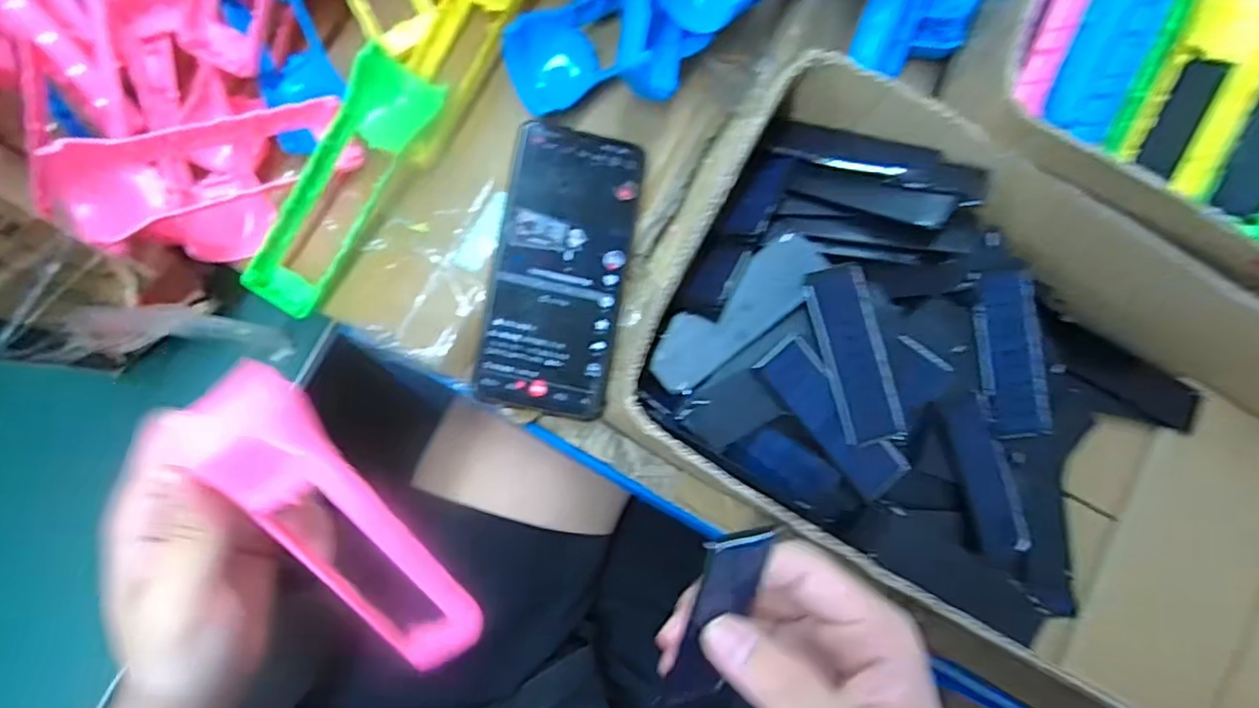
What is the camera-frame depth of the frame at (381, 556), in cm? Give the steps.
Edge pixels: (165, 411), (472, 646)
Actual size parallel to the image plane ≈ 15.9 cm
Size in pixels = √((472 − 165)² + (646 − 411)²) = 387 px
Focal length ≈ 600 px
Distance from the camera = focal length × actual size / size in pixels = 600 × 15.9 / 387 = 24.7 cm
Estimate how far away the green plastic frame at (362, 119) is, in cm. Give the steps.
Edge pixels: (406, 67), (265, 301)
Actual size parallel to the image plane ≈ 15.6 cm
Size in pixels = √((406 − 265)² + (301 − 67)²) = 273 px
Distance from the camera = focal length × actual size / size in pixels = 600 × 15.6 / 273 = 34.3 cm
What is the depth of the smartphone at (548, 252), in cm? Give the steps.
Edge pixels: (584, 133), (535, 411)
Actual size parallel to the image plane ≈ 16.4 cm
Size in pixels = √((584 − 535)² + (411 − 133)²) = 282 px
Distance from the camera = focal length × actual size / size in pixels = 600 × 16.4 / 282 = 34.9 cm
